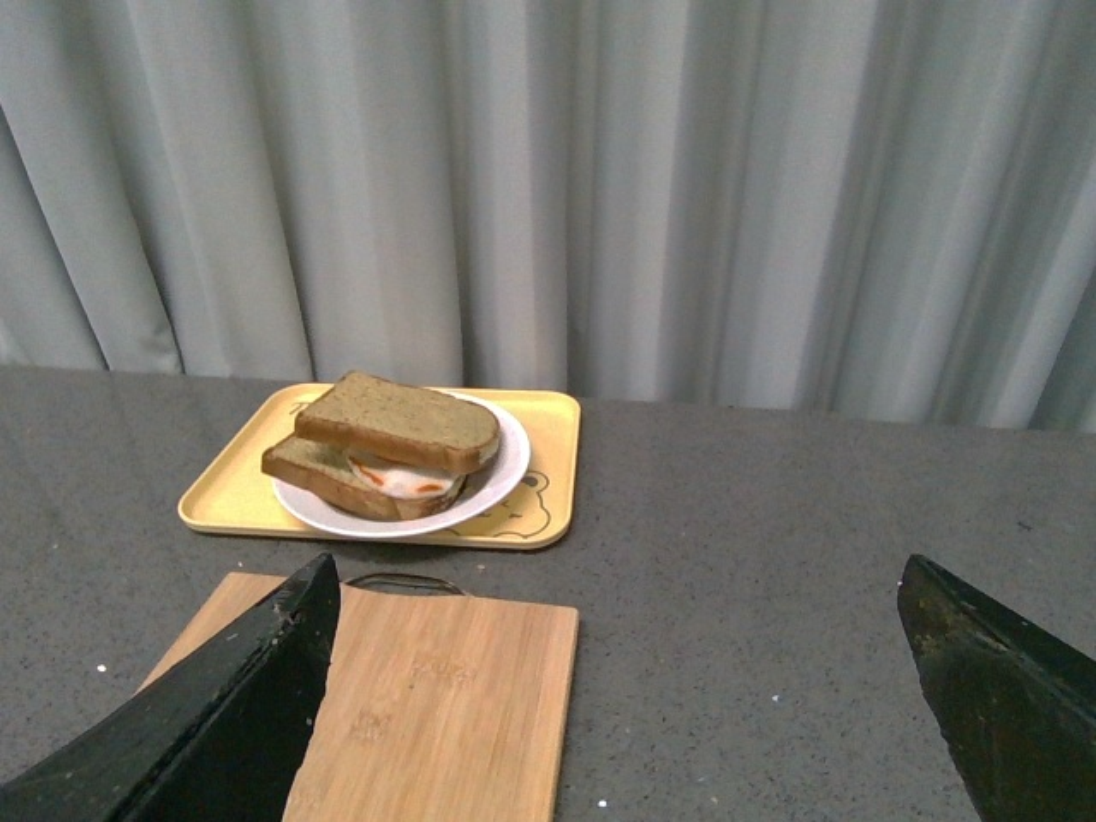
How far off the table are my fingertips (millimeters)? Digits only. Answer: 274
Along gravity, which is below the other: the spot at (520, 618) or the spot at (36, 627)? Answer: spot at (36, 627)
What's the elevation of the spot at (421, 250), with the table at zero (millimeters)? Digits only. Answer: 155
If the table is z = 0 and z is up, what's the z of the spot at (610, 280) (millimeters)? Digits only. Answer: 118
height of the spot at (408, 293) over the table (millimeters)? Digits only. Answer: 113
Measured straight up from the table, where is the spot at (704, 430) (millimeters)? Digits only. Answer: 0
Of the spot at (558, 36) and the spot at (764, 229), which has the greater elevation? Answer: spot at (558, 36)
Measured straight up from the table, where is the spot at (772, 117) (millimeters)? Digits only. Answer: 272
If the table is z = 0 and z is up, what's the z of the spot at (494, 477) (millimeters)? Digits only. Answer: 30
